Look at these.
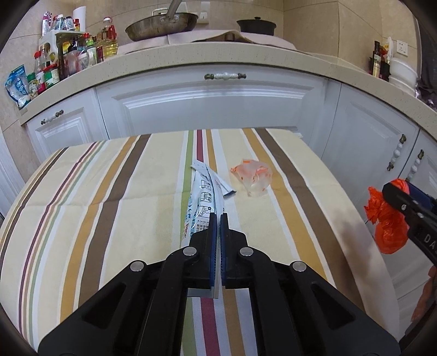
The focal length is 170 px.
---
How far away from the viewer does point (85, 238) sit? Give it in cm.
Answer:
16.5
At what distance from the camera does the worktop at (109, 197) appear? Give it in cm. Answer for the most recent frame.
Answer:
22.7
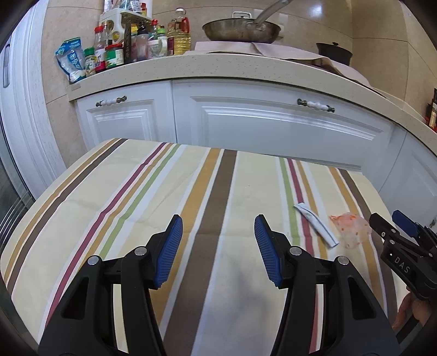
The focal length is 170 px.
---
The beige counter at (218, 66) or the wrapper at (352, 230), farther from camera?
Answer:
beige counter
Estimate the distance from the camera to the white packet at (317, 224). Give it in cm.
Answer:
20.8
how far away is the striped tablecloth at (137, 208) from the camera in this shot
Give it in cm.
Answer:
23.9
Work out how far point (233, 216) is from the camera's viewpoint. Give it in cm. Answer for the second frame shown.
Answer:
23.6
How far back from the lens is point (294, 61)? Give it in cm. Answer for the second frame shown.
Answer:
34.9
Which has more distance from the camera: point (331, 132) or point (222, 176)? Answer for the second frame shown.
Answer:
point (331, 132)
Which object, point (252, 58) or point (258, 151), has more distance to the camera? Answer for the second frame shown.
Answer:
point (258, 151)
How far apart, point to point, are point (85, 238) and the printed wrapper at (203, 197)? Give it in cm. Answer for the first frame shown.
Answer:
18.6
